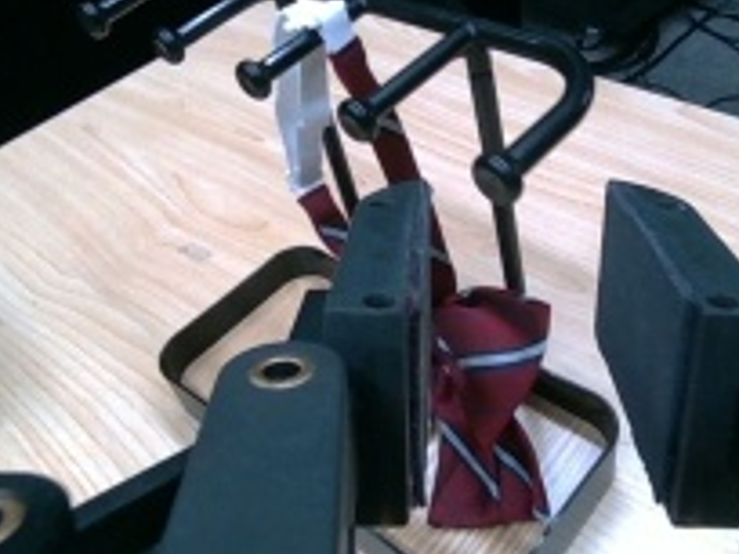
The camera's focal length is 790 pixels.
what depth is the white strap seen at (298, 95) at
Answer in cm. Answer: 27.1
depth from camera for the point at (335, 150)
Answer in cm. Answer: 33.2
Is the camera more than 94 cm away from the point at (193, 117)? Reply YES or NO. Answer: NO.
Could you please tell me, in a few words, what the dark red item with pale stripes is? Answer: A striped bow tie
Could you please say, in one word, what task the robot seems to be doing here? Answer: Grasping
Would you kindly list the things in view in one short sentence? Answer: A black gripper, a dark red striped bow tie with a white strap section, a black metal rack with pegs, a light wooden table and some dark cables are in view.
